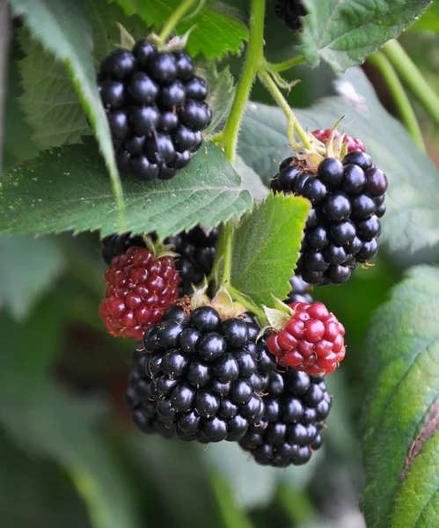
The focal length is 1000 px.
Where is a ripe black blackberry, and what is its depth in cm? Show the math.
Position in the image: (205, 373)
Edges: (161, 324), (247, 428)
Apparent size = sqrt((247 - 161)^2 + (428 - 324)^2) = 135 px
Physical size: about 2.1 cm
Depth = focal length * physical size / apparent size = 1000 * 2.1 / 135 = 15.6 cm
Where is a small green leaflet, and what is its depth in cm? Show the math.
Position in the image: (268, 248)
Edges: (252, 299), (285, 196)
Apparent size = sqrt((285 - 252)^2 + (299 - 196)^2) = 108 px
Physical size: about 1.7 cm
Depth = focal length * physical size / apparent size = 1000 * 1.7 / 108 = 15.7 cm
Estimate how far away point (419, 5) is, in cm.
17.0
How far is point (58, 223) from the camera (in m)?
0.15
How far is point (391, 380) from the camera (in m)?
0.19
